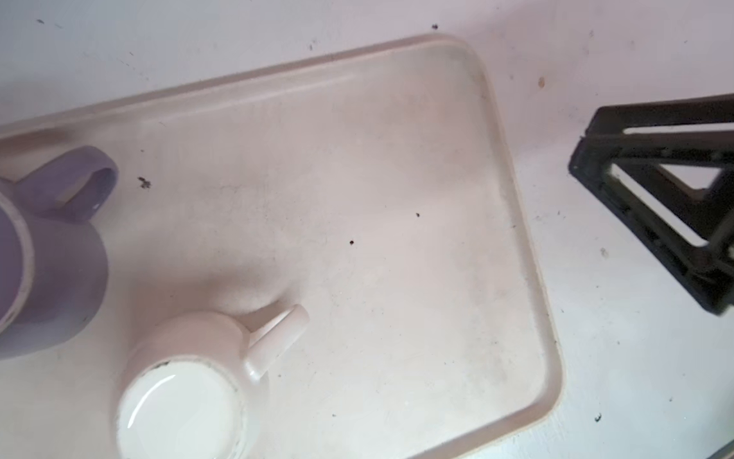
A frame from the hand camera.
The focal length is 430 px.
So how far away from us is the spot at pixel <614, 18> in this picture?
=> Around 15.6 in
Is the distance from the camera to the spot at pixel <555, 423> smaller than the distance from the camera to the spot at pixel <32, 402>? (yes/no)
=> No
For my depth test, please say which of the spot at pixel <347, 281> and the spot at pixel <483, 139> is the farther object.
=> The spot at pixel <483, 139>
